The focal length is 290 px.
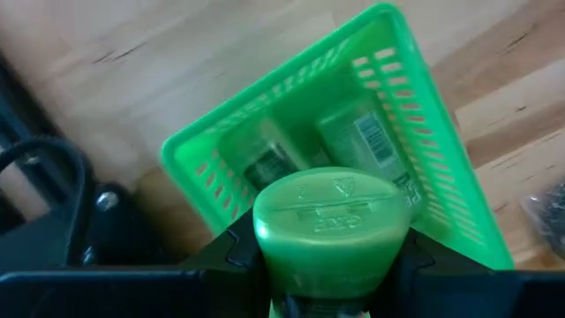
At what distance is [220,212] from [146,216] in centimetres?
8.1

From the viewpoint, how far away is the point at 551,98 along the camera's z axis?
19.7 centimetres

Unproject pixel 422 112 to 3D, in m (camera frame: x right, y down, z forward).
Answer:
(0.063, -0.022, 0.130)

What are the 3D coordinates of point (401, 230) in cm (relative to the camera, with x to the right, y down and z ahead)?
(2.6, 1.5, 6.3)

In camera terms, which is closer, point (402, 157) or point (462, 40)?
point (402, 157)

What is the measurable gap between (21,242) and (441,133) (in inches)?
9.72

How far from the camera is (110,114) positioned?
17.1cm

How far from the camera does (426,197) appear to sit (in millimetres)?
160

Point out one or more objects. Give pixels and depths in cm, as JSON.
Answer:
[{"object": "small green bottle", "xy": [331, 224], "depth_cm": 6.4}, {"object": "cap", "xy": [387, 243], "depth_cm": 6.0}]

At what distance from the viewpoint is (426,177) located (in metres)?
0.154

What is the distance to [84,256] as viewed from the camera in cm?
17.3

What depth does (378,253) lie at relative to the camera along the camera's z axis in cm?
6.0

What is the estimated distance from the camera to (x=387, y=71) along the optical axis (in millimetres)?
134

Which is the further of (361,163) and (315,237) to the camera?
(361,163)

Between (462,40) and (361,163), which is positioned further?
(462,40)

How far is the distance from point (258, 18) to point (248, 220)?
13.1 centimetres

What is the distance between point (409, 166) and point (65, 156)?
0.198 meters

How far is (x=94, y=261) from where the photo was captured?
17.0 cm
